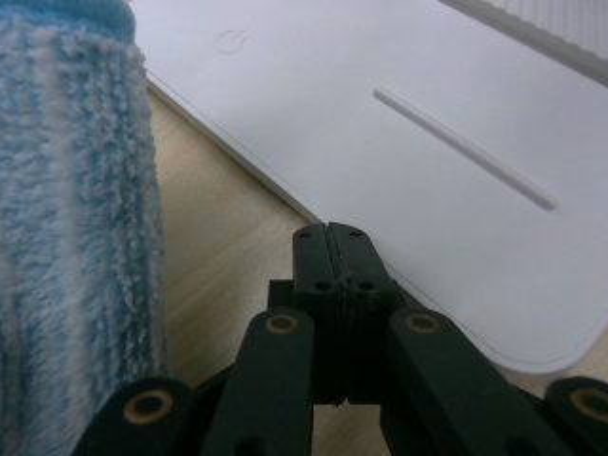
Prompt: The spot at (335,124) and the cloth at (18,236): which of them is farther from the lens?
Response: the spot at (335,124)

Prompt: I want to know how far the spot at (196,116) is from the camera. Give it in cm. A rough figure will do.
Response: 14 centimetres

Prompt: Can you tell if the spot at (284,265) is closer to the camera than the spot at (78,236)?
Response: no

Prompt: depth of the spot at (607,228)
Give it in cm. A rough figure will do.
Response: 11 centimetres

Prompt: Tell me how far into the scene the spot at (215,149) sits, measured from the camera. Give it in cm. A rough figure will do.
Response: 13 centimetres

